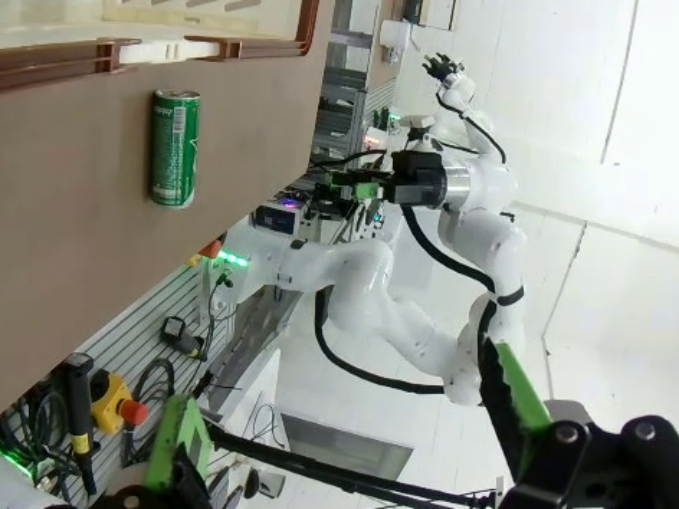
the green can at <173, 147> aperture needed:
5 cm
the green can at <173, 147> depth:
57 cm
